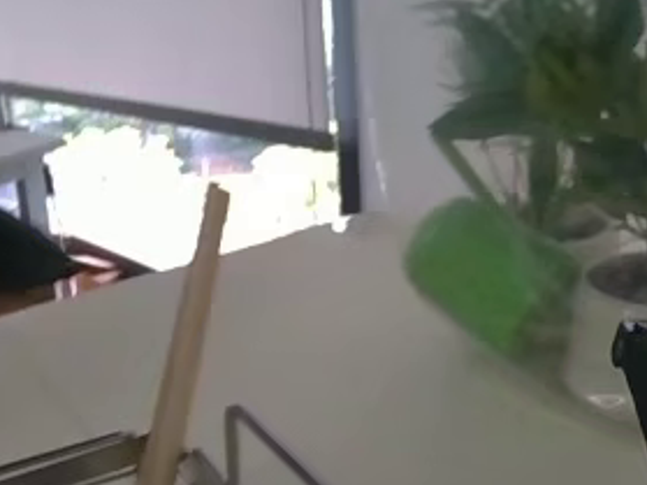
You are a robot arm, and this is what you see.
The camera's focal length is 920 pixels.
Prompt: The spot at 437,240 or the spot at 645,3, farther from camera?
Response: the spot at 437,240

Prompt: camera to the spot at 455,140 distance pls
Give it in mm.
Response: 571 mm

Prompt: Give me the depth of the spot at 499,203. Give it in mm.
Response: 565 mm

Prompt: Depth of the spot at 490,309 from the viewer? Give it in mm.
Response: 584 mm

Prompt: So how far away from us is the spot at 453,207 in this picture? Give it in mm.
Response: 592 mm

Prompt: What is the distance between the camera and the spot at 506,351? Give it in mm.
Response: 587 mm

